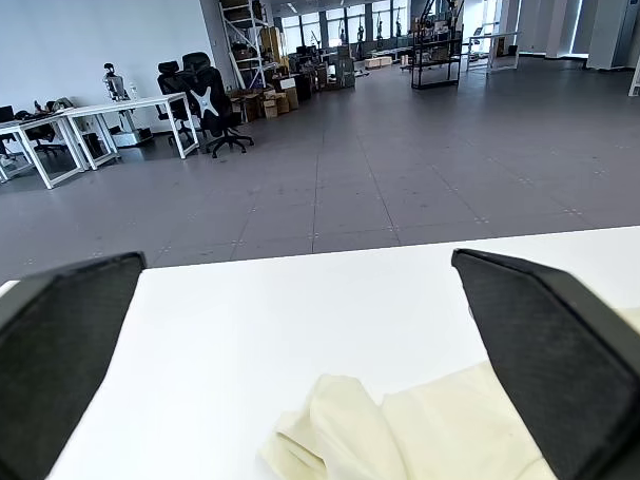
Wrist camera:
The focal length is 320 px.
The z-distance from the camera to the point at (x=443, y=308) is 37.2 centimetres.
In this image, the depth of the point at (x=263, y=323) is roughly 39.5 centimetres.
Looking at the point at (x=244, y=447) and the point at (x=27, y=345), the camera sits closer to the point at (x=27, y=345).
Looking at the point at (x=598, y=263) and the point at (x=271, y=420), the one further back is the point at (x=598, y=263).
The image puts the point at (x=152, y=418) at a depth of 29.8 centimetres.
